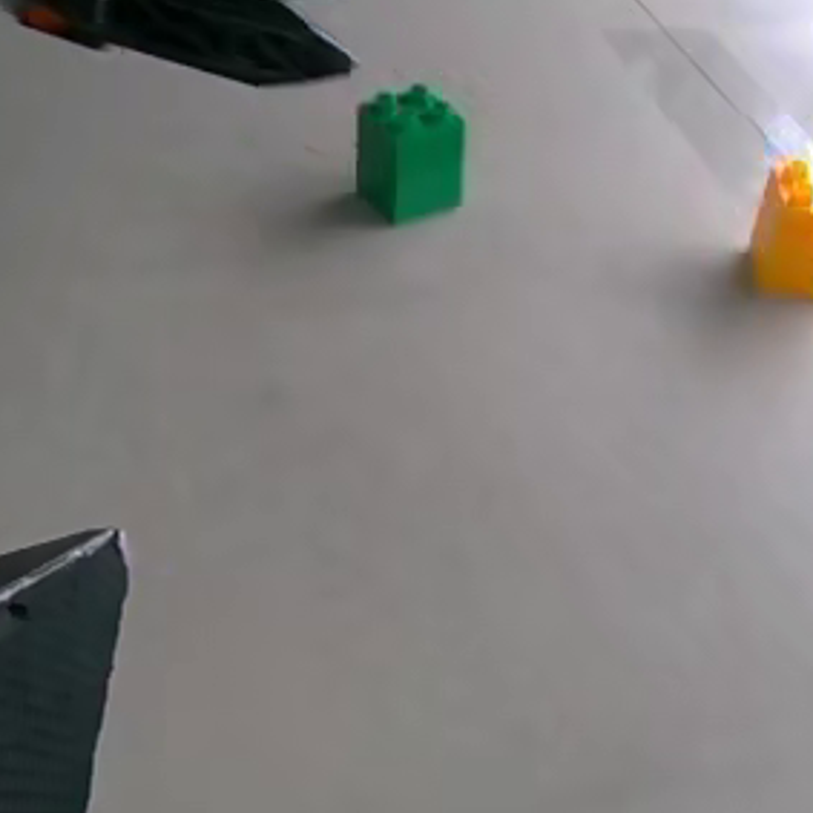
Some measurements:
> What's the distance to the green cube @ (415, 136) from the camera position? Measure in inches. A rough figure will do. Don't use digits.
Sixteen inches.
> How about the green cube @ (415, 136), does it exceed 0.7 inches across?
Yes.
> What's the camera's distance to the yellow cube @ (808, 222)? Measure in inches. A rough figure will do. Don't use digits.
Fifteen inches.
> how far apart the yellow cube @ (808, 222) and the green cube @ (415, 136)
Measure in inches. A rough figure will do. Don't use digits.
Six inches.
